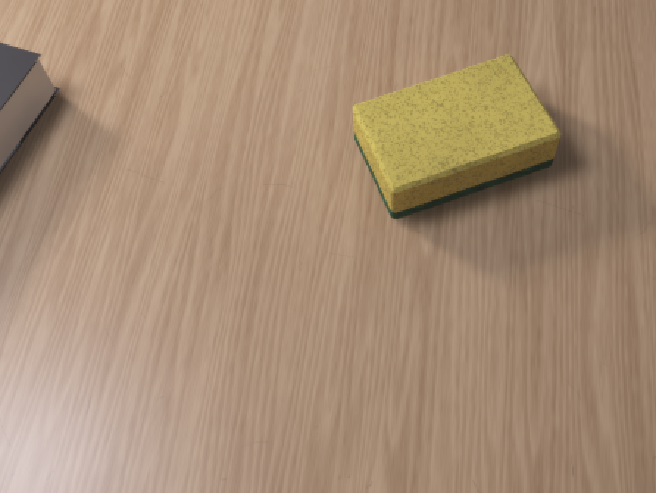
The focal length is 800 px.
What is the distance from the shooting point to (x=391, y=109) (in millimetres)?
417

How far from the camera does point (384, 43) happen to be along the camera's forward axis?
0.477 m

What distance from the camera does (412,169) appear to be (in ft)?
1.306

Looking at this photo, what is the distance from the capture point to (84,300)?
16.08 inches

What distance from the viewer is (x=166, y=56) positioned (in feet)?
1.592

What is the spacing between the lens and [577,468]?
35.2 centimetres
